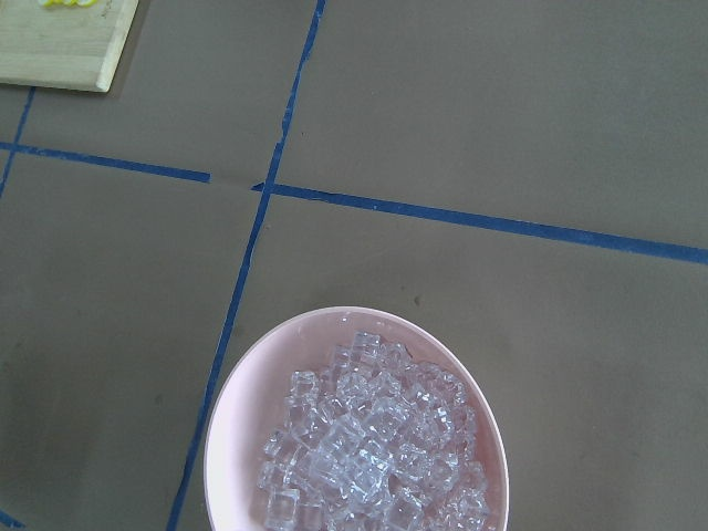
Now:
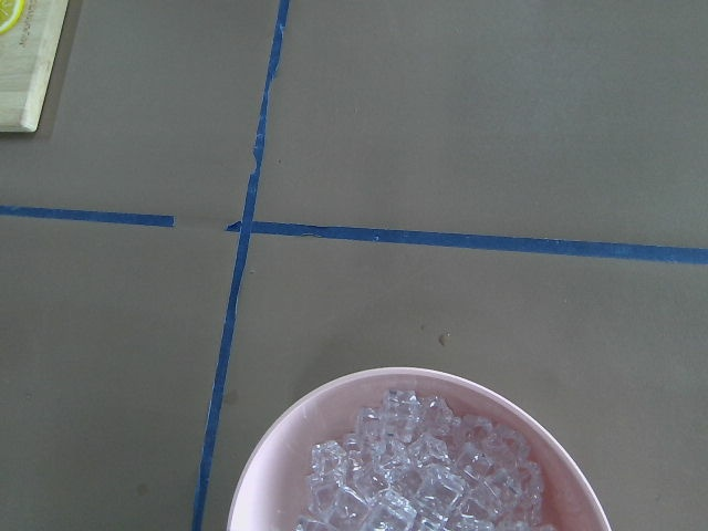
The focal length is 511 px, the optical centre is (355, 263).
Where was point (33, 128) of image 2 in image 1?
[106, 89]
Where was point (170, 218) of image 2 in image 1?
[207, 175]
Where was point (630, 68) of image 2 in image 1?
[617, 72]
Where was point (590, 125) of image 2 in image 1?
[573, 122]
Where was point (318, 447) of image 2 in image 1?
[296, 373]
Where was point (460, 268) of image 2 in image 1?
[441, 239]
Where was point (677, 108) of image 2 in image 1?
[654, 113]
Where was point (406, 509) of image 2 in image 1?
[358, 431]
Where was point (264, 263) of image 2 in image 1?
[279, 221]
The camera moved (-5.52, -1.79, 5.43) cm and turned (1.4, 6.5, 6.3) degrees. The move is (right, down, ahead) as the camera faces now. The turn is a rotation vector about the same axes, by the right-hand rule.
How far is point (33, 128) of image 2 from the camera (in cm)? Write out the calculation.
Same point in image 1: (106, 89)
Lens distortion: small
Without the rotation = (106, 89) rotated by (-1.4, -6.5, -6.3) degrees = (14, 125)
Shift in x = 14 - 33 = -19 px
Pixels from centre = 14 - 355 = -341 px
Depth = (focal length * move right - pixels from centre * move ahead) / shift = (511 * (-5.52) - (-341) * 5.43) / (-19) = (-2820.72 - (-1851.63)) / (-19) = -969.09 / (-19) = 51.0 cm
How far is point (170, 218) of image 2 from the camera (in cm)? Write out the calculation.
Same point in image 1: (207, 175)
Lens distortion: small
Without the rotation = (207, 175) rotated by (-1.4, -6.5, -6.3) degrees = (134, 205)
Shift in x = 134 - 170 = -36 px
Pixels from centre = 134 - 355 = -221 px
Depth = (focal length * move right - pixels from centre * move ahead) / shift = (511 * (-5.52) - (-221) * 5.43) / (-36) = (-2820.72 - (-1200.03)) / (-36) = -1620.69 / (-36) = 45.0 cm
